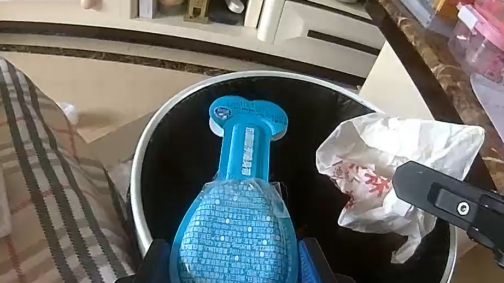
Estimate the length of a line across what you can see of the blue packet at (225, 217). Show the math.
True size ≈ 3.8 cm
Edges: (184, 217), (289, 217)
Size in pixels = 289 − 184 = 105 px
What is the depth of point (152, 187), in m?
0.175
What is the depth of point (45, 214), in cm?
15.8
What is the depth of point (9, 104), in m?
0.207
